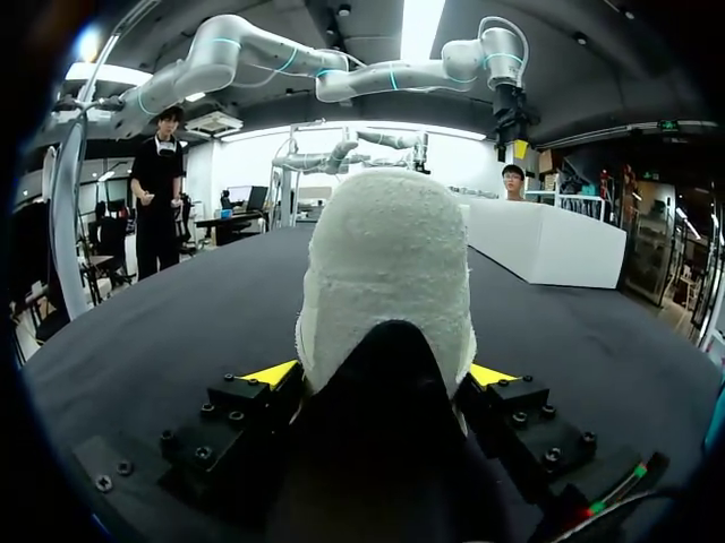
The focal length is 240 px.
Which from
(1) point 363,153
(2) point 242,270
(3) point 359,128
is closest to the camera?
(2) point 242,270

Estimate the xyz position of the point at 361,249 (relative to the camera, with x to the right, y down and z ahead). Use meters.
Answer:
(-0.006, -0.010, 0.078)

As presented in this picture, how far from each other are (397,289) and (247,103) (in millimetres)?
6075

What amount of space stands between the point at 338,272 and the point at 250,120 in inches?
231.77

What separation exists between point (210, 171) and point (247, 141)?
3.821ft

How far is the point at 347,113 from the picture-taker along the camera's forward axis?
154.84 inches

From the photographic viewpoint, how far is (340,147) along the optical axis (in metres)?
1.342

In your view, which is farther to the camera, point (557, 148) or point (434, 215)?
point (557, 148)

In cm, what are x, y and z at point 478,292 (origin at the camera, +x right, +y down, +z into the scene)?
(13.9, 2.0, 31.3)

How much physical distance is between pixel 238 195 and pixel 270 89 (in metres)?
2.476

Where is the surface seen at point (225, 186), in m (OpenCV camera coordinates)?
(-3.574, -2.155, 4.409)

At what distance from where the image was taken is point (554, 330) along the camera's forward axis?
207mm

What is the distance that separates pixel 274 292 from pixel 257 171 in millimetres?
5391

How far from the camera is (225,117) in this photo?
3.002 meters

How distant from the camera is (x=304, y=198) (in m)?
4.404

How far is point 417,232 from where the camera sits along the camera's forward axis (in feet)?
0.256

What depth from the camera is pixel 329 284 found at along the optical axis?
0.267 feet

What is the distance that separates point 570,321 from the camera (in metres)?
0.223

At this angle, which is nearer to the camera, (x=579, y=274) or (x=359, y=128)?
(x=579, y=274)

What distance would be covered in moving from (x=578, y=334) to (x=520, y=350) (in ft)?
0.338

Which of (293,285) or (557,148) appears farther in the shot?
(557,148)

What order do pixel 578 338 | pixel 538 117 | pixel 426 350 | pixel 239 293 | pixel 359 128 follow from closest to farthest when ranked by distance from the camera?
1. pixel 426 350
2. pixel 578 338
3. pixel 239 293
4. pixel 359 128
5. pixel 538 117

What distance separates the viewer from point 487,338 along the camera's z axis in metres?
0.198
